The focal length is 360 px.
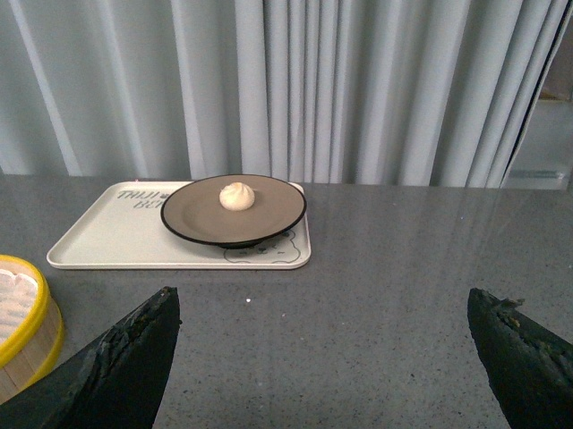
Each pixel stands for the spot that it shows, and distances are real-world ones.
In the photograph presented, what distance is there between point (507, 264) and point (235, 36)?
1.885 ft

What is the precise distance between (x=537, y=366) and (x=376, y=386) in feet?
0.970

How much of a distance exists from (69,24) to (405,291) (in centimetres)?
71.6

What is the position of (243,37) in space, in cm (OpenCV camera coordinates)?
(-7.5, -31.1, 60.5)

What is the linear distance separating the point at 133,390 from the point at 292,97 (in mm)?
642

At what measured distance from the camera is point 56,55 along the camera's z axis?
0.642 metres

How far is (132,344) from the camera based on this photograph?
0.248 ft

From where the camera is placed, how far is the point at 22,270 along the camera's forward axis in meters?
0.402

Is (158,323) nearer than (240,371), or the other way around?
(158,323)

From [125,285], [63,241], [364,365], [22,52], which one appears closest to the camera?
[364,365]

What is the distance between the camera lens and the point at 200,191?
0.630 meters

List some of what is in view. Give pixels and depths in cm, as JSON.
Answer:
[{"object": "steamer", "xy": [22, 326], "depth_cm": 32.2}, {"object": "pale pleated curtain", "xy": [295, 85], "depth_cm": 64.5}]

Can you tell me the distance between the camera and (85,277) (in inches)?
18.91

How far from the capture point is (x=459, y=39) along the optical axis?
59.4 centimetres

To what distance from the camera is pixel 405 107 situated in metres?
0.698

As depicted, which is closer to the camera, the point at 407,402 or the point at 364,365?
the point at 407,402

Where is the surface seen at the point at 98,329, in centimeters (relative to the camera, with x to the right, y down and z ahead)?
(-21.1, 12.5, 39.8)

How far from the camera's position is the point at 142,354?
0.080m
